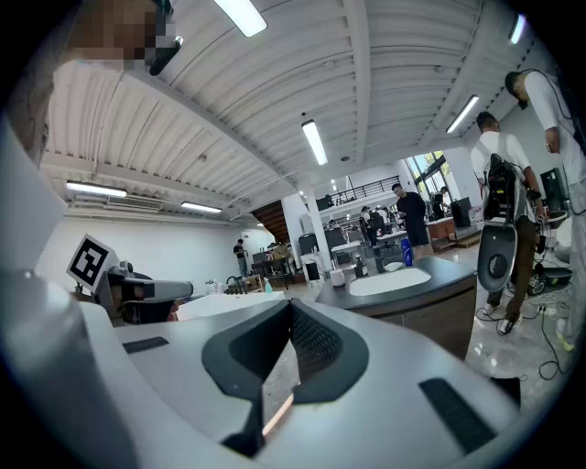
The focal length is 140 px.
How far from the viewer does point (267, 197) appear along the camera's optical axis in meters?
4.175

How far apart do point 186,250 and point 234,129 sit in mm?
3946

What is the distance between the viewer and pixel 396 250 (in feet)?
9.981

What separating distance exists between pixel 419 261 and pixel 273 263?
338.3cm

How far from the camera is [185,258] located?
3677mm

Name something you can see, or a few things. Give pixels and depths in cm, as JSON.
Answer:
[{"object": "cup", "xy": [338, 277], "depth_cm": 82.2}]

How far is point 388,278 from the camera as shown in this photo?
699 mm

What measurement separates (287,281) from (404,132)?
191.10 inches

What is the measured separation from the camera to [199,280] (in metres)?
3.844

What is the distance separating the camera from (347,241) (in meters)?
3.425

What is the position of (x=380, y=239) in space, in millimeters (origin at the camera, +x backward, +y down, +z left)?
(-3036, 177, -2096)

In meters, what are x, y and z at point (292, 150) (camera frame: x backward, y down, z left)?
(-2.518, -1.625, 0.030)

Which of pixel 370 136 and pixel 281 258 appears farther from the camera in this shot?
pixel 281 258

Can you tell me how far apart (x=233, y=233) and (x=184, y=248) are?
6.919ft

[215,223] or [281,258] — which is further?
[215,223]

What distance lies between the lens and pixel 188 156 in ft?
5.924

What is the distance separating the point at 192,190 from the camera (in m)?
2.642

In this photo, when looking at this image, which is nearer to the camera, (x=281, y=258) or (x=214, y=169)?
(x=214, y=169)
